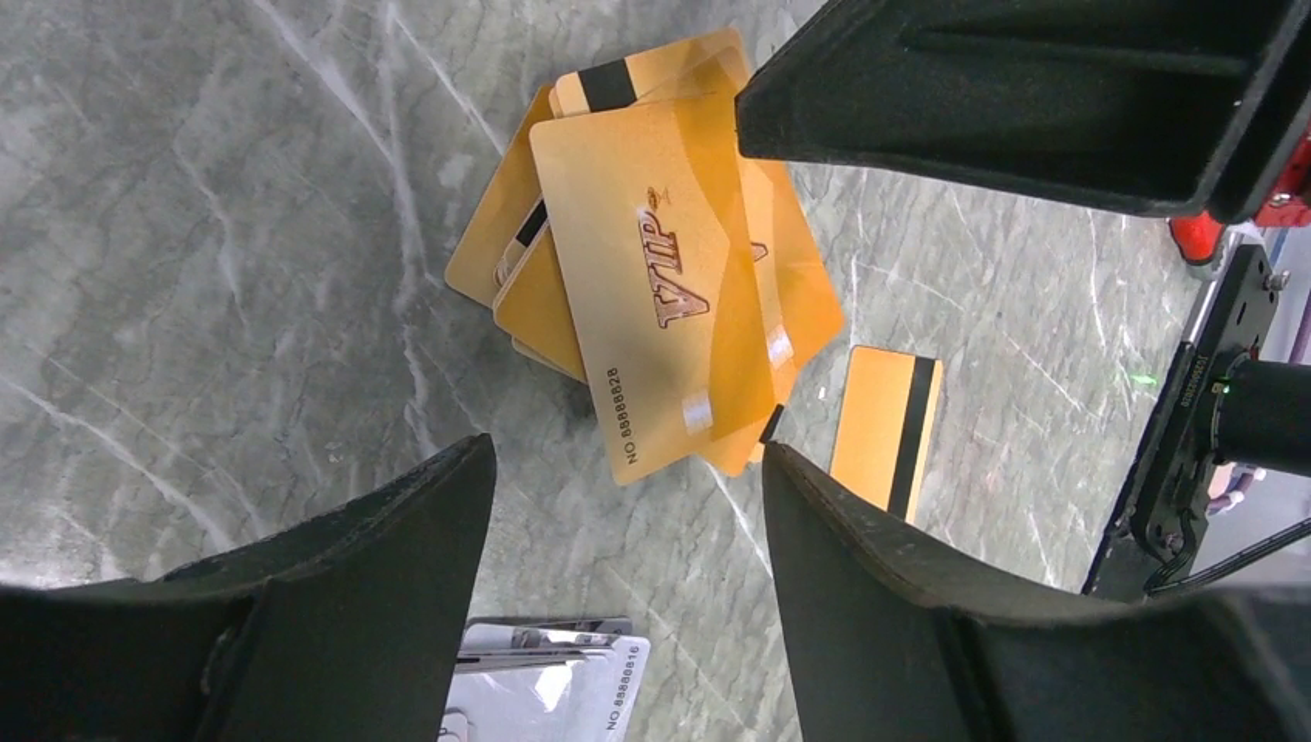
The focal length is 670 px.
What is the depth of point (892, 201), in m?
0.23
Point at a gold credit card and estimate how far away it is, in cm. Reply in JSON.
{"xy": [894, 382], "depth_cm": 24.5}
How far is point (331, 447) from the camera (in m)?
0.14
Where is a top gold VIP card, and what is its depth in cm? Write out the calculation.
Position in the image: (634, 163)
Opposite edges: (630, 109), (689, 453)
Size in the image = sqrt((689 - 630)**2 + (453 - 109)**2) = 349 px
Actual size ~ 8.5 cm
Depth = focal length * actual size / size in the image = 670 * 8.5 / 349 = 16.3 cm
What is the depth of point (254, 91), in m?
0.13
